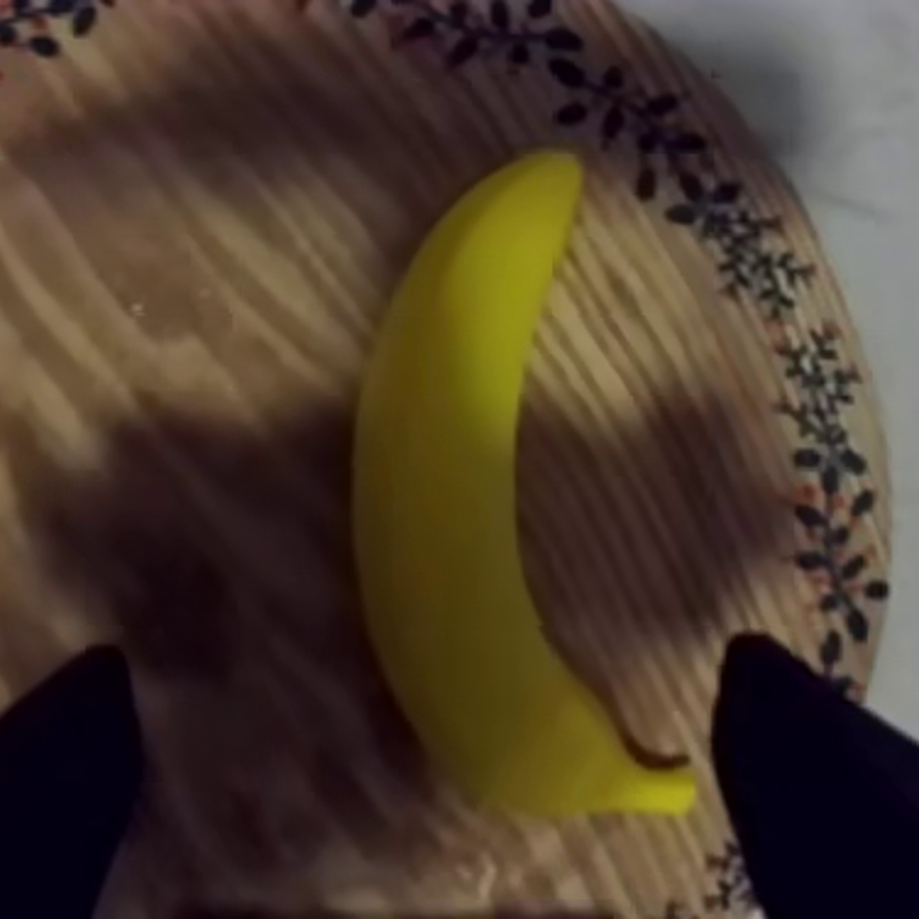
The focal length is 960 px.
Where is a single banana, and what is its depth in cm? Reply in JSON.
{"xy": [460, 538], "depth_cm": 17.3}
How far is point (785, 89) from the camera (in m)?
0.205
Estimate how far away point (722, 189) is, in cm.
19.8
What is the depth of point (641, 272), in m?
0.200
